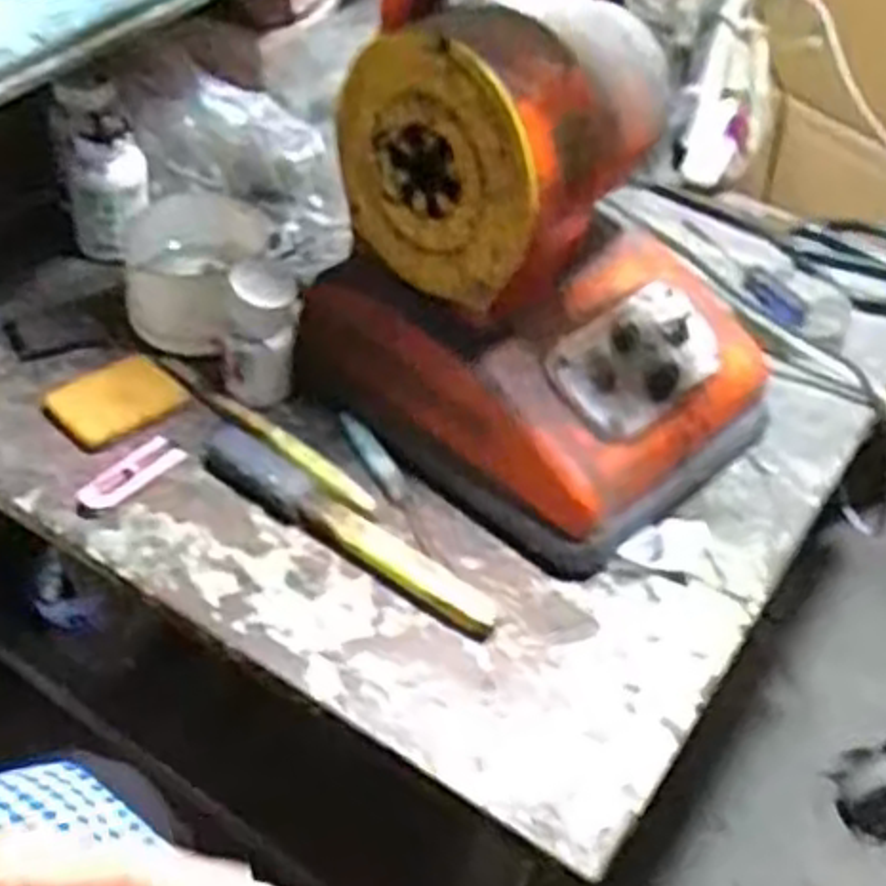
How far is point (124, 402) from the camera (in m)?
0.660
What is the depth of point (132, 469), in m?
0.626
